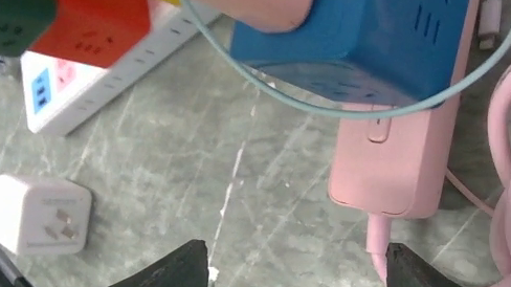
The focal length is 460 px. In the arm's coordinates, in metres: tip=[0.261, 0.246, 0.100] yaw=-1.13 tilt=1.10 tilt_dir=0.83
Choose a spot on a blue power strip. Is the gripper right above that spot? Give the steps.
Blue power strip: at (371, 51)
Spot straight below the gripper: (410, 246)
Offset right in the image ≈ 0.032 m (measured parallel to the ground, though from here the point appears left of the landing spot)
Offset up in the image ≈ 0.058 m
Image right, in the arm's axes = (cos(yaw), sin(yaw)) = (cos(-1.13), sin(-1.13)) = (0.427, -0.904)
Image up, in the arm's axes = (-sin(yaw), cos(yaw)) = (0.904, 0.427)
Move = offset right × image right + offset up × image up = 0.032 × (0.427, -0.904) + 0.058 × (0.904, 0.427) = (0.066, -0.004) m
Goal = tip + move = (0.261, 0.246) + (0.066, -0.004) = (0.327, 0.242) m
Length of the move = √(0.066² + (-0.004)²) = 0.066 m
Lined up (within 0.02 m)? 0.066 ≥ 0.02, so no
